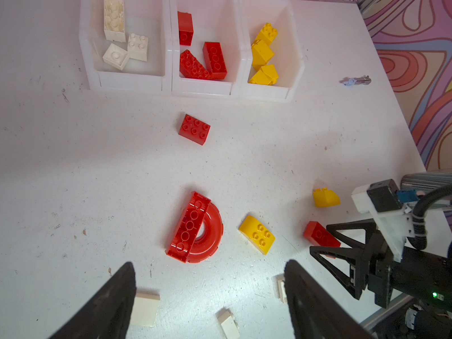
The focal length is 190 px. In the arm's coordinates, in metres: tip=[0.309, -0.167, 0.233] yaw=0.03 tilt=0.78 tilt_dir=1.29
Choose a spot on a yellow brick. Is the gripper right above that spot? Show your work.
Yellow brick: at (252, 228)
Where the gripper would land: (166, 238)
Offset right in the picture ≈ 0.140 m
Offset up in the picture ≈ 0.013 m
Picture right, in the arm's axes = (cos(yaw), sin(yaw)) = (cos(0.03), sin(0.03)) = (1.000, 0.030)
Picture up, in the arm's axes = (-sin(yaw), cos(yaw)) = (-0.030, 1.000)
Move = offset right * picture right + offset up * picture up = 0.140 * (1.000, 0.030) + 0.013 * (-0.030, 1.000) = (0.140, 0.017) m
Goal = tip + move = (0.309, -0.167) + (0.140, 0.017) = (0.449, -0.150) m
Distance to move = sqrt(0.140^2 + 0.017^2) = 0.141 m
Lined up (within 0.02 m)? 0.141 >= 0.02, so no
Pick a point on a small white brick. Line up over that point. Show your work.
Small white brick: at (137, 45)
Where the gripper would land: (166, 238)
Offset right in the picture ≈ -0.068 m
Offset up in the picture ≈ 0.300 m
Picture right, in the arm's axes = (cos(yaw), sin(yaw)) = (cos(0.03), sin(0.03)) = (1.000, 0.030)
Picture up, in the arm's axes = (-sin(yaw), cos(yaw)) = (-0.030, 1.000)
Move = offset right * picture right + offset up * picture up = -0.068 * (1.000, 0.030) + 0.300 * (-0.030, 1.000) = (-0.077, 0.298) m
Goal = tip + move = (0.309, -0.167) + (-0.077, 0.298) = (0.232, 0.131) m
Distance to move = sqrt((-0.077)^2 + 0.298^2) = 0.308 m
Lined up to begin with (within 0.02 m)? 0.308 >= 0.02, so no
